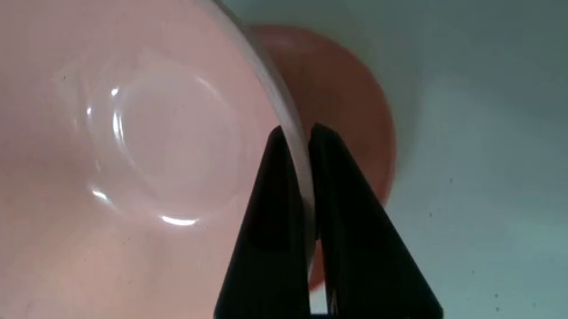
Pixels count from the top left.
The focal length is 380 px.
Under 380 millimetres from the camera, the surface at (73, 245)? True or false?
true
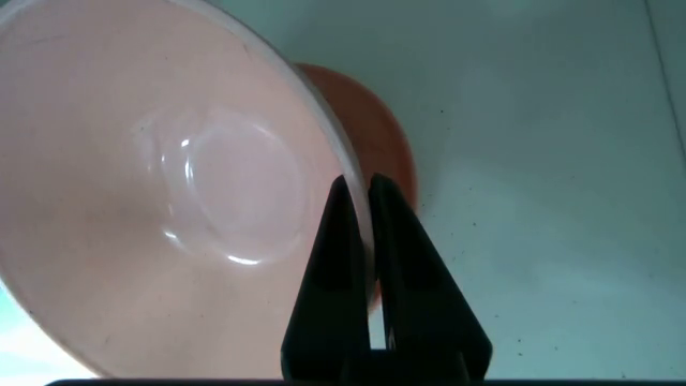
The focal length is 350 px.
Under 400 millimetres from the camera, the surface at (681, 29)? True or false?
true
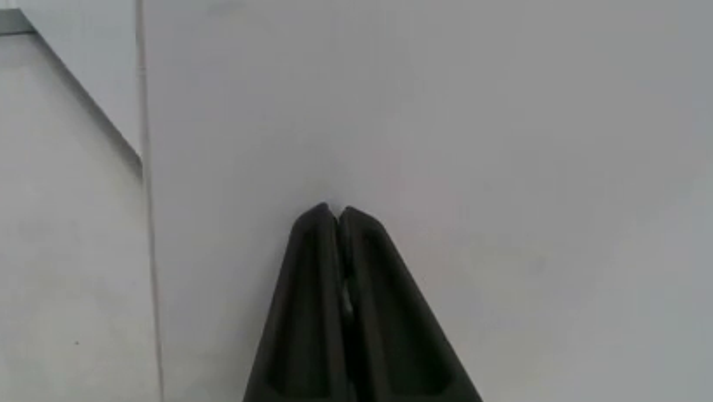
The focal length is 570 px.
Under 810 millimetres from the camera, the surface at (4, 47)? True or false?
false
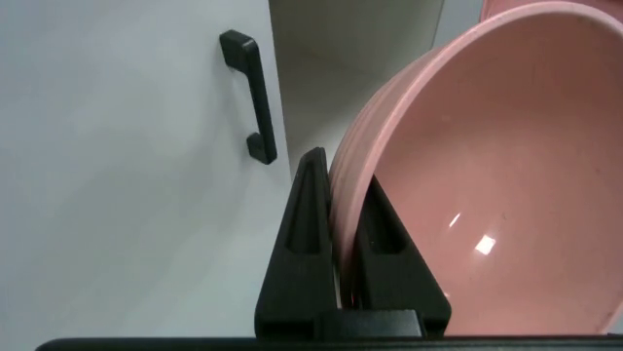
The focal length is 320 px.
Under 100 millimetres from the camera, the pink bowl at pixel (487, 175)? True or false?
false
